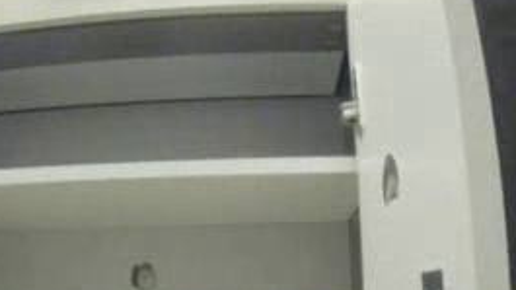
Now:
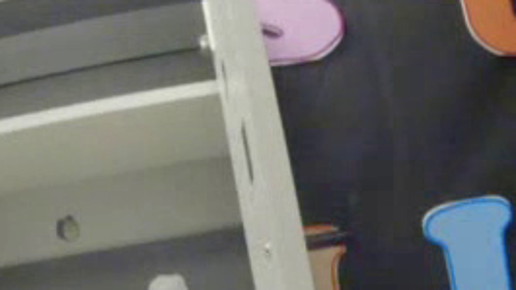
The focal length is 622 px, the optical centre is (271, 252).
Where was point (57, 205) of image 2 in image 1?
[136, 250]
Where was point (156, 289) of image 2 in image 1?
out of view
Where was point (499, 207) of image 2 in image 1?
out of view
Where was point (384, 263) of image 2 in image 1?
out of view
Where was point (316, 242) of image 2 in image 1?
out of view
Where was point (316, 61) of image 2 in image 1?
hidden
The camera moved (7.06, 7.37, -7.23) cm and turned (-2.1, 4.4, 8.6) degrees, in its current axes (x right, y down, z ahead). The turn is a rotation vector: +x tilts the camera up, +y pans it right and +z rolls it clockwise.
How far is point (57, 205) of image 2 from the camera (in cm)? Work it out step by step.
Match in image 1: (136, 250)
Lens distortion: too large to triangulate
Estimated depth ≈ 86.3 cm
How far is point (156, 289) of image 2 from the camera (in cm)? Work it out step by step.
Match in image 1: out of view, so can't triangulate
Estimated depth ≈ 86.3 cm
